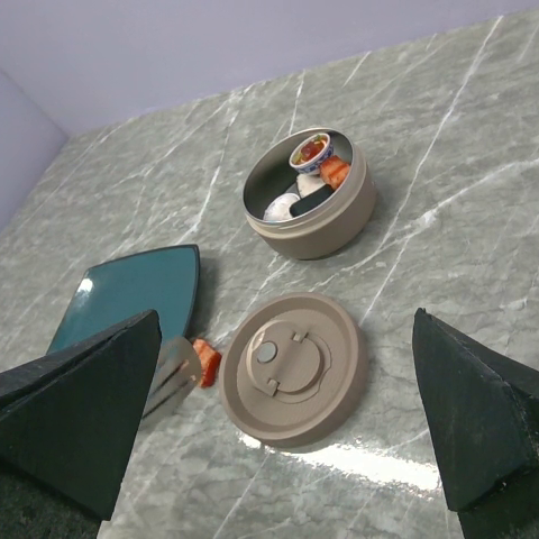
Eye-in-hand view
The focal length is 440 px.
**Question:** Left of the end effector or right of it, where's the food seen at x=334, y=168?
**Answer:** right

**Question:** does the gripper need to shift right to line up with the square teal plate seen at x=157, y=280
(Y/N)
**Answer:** N.

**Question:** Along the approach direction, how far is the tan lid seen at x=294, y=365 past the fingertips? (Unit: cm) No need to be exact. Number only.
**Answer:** 7

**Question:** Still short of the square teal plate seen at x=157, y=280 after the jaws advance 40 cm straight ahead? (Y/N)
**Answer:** N.

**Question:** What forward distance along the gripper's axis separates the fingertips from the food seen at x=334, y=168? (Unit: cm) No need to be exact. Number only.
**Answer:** 22

